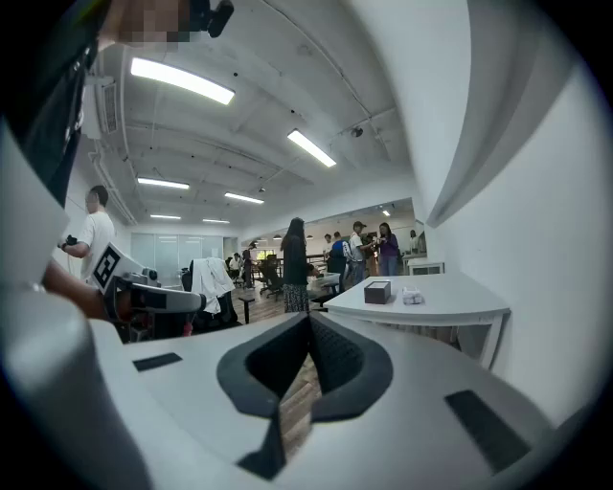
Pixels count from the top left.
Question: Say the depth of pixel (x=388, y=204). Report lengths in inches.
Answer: 132.4

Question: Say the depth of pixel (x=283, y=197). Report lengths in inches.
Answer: 229.3

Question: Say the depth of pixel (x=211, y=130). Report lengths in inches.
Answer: 82.3

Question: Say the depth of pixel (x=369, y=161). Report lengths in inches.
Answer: 133.3

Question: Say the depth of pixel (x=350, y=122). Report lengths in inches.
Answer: 78.9

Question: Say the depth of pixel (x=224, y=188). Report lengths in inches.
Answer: 189.8

